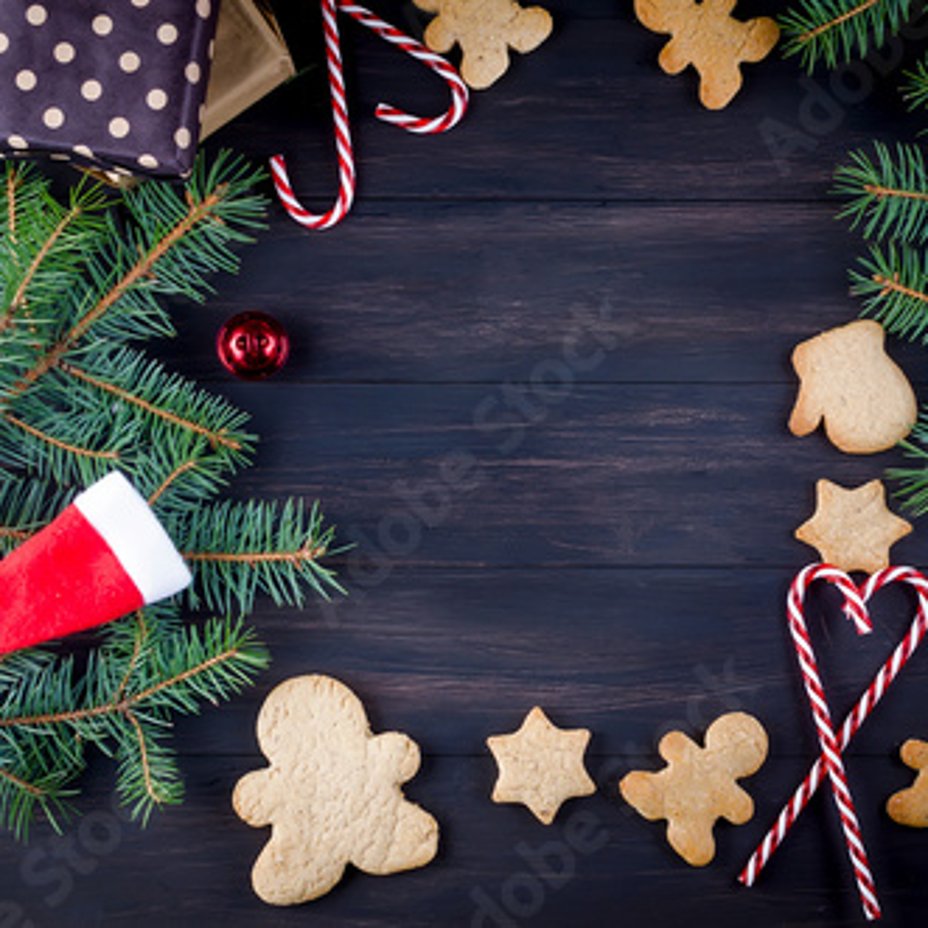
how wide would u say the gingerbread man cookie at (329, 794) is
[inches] 3.2
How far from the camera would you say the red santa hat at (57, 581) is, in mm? 512
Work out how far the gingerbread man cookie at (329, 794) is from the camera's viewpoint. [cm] 58.6
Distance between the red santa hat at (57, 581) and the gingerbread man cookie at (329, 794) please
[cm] 15.9
